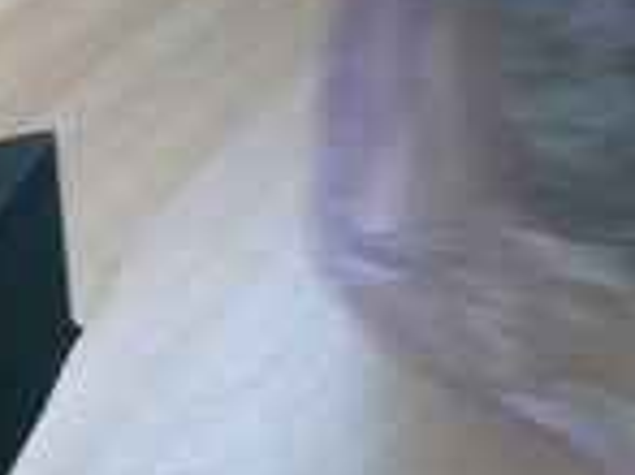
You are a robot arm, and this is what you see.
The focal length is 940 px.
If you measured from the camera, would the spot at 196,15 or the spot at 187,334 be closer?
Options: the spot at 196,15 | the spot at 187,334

the spot at 187,334

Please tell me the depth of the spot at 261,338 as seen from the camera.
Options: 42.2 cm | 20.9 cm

20.9 cm

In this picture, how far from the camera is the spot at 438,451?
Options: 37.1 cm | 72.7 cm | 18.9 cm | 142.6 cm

18.9 cm

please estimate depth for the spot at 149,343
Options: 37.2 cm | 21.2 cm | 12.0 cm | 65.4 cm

21.2 cm

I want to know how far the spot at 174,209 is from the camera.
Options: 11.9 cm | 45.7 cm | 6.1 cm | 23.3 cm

23.3 cm

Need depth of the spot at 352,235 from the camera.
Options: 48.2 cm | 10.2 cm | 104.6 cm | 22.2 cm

22.2 cm

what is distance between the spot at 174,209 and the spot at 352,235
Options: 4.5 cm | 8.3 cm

4.5 cm

